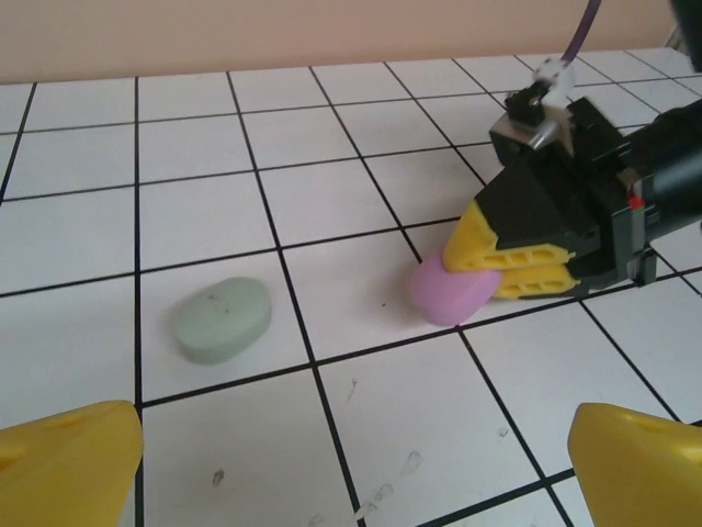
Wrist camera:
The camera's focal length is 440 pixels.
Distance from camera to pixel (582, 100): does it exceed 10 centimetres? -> Yes.
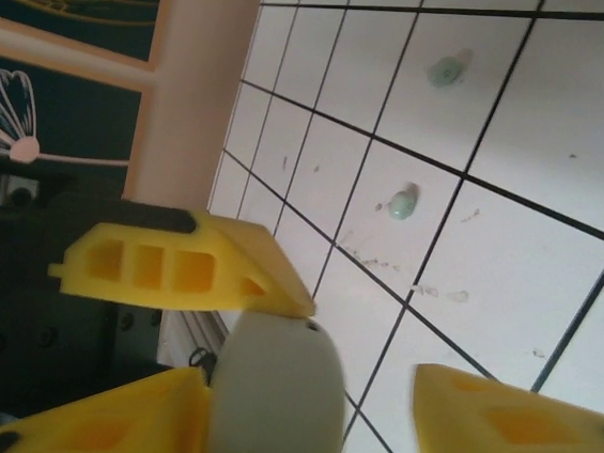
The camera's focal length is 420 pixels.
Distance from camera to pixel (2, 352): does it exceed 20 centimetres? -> No.
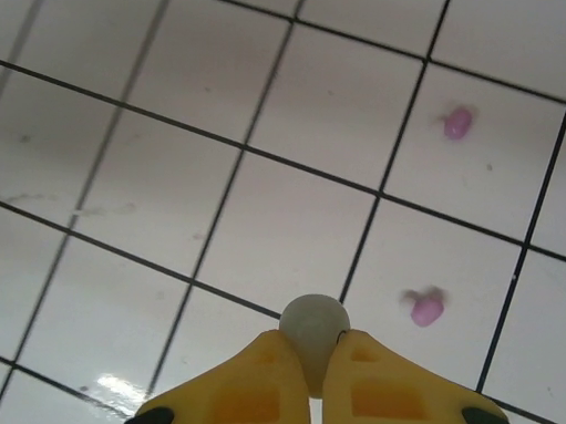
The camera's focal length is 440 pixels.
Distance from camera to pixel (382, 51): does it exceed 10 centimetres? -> Yes.
